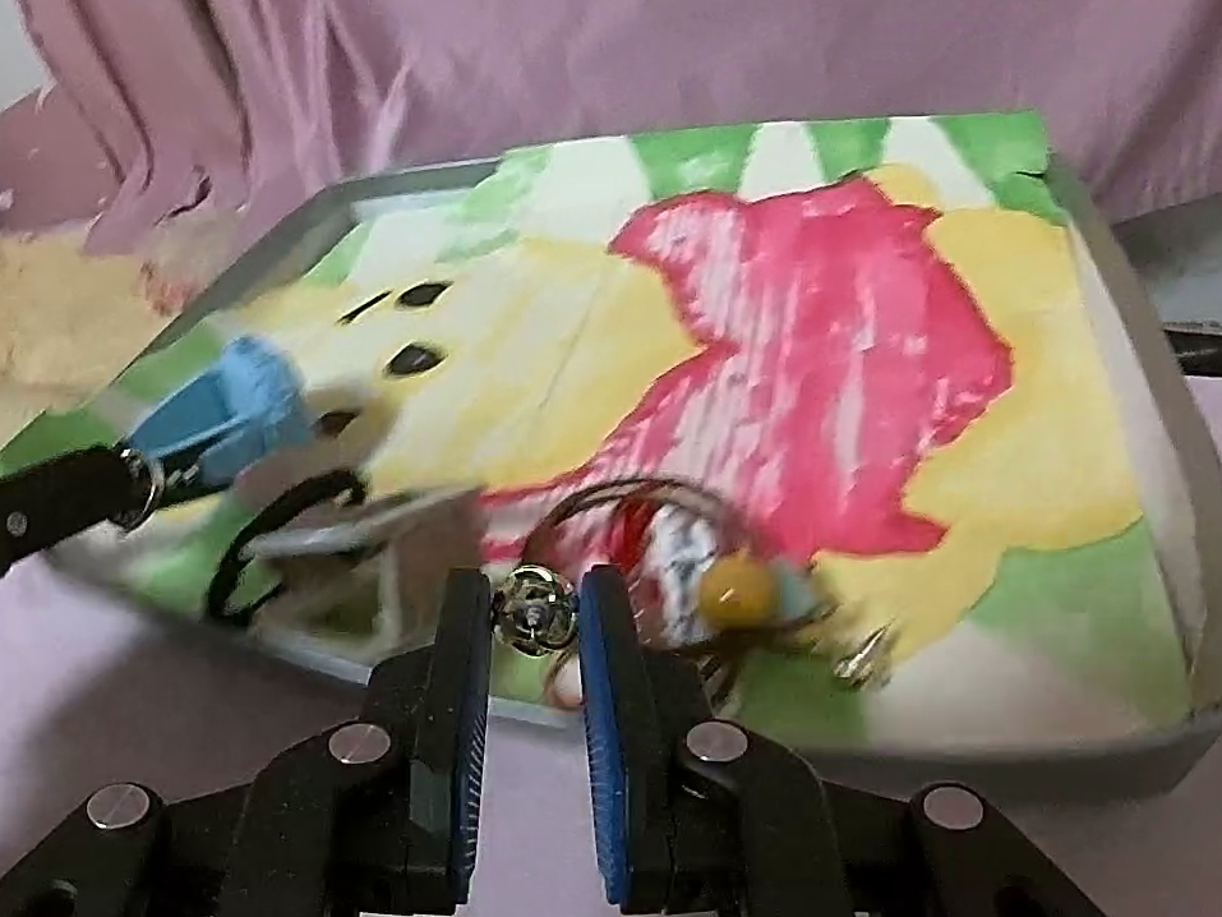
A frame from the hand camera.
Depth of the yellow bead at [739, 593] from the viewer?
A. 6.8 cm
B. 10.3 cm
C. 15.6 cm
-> C. 15.6 cm
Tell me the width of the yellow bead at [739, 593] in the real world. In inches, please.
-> 0.7 in
